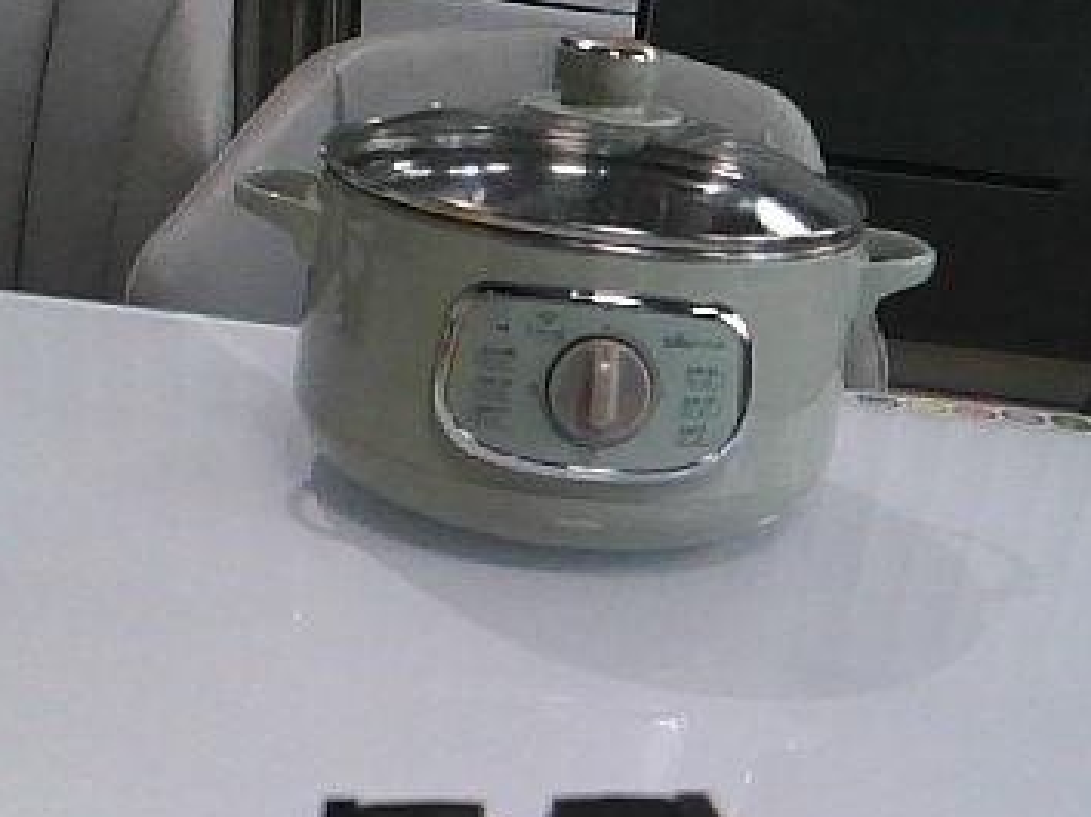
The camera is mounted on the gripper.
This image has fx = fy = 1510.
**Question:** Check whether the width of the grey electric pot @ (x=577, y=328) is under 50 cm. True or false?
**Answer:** True.

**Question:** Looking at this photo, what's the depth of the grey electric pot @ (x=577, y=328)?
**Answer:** Roughly 564 mm.

